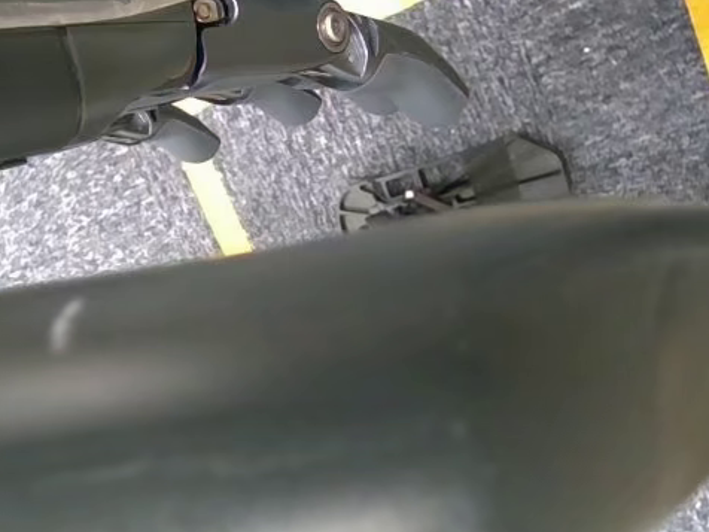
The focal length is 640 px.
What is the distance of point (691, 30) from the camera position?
0.960 m

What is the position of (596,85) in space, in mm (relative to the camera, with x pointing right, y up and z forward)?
(366, 275, 1020)

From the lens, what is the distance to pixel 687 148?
100.3cm

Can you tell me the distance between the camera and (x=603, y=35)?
99.9cm

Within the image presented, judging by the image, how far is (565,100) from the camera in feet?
3.421

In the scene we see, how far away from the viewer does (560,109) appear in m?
1.049

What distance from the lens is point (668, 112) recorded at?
99.8 centimetres

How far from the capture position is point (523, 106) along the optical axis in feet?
3.513

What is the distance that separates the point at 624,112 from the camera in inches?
40.04

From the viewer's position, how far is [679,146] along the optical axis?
1005 mm

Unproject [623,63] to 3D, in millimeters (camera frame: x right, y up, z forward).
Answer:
(397, 302, 999)
